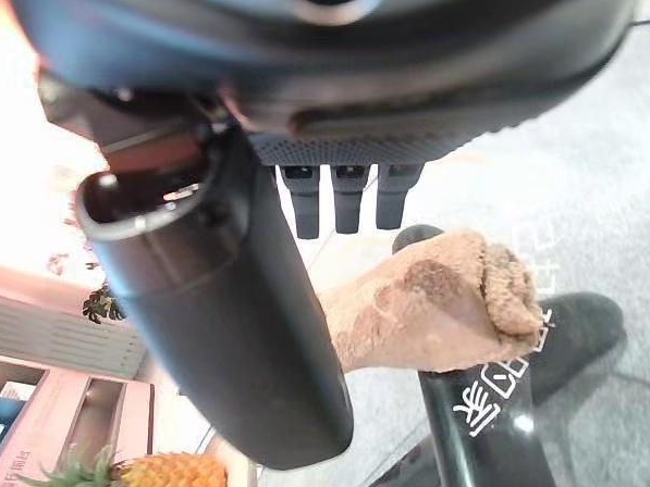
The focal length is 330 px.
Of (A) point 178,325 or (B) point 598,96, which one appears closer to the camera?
(A) point 178,325

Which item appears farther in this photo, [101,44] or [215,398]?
[215,398]

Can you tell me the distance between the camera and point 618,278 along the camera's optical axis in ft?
1.476

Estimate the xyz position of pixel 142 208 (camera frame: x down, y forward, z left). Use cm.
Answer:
(-0.6, 5.8, 3.3)

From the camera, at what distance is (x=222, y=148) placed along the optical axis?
0.057 m

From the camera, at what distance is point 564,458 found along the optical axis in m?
0.430

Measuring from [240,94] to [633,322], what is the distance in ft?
1.851

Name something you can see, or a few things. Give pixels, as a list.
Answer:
- cloth [429, 303]

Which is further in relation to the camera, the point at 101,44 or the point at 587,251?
the point at 587,251

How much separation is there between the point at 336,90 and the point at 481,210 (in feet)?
2.356

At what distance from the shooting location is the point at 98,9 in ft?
0.130

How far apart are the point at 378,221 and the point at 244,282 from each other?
0.352 feet

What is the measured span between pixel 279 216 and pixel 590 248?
582 millimetres

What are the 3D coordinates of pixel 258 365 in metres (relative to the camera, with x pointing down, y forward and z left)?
(0.026, 0.069, 0.014)

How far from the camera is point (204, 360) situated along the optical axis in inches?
2.58

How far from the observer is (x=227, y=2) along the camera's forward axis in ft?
0.132

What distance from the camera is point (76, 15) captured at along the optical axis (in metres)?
0.040

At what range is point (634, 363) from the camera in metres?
0.408
